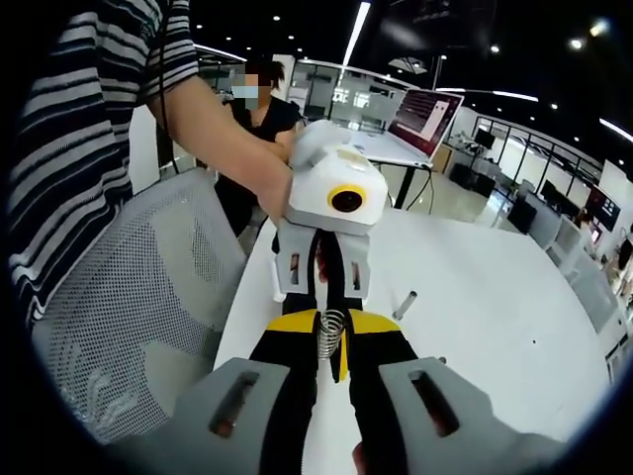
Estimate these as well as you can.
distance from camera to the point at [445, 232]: 62.7 cm
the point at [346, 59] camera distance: 372.0 cm
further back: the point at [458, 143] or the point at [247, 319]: the point at [458, 143]
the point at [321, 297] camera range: 32.3 cm
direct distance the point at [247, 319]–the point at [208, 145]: 22.9 cm
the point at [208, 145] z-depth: 20.1 cm
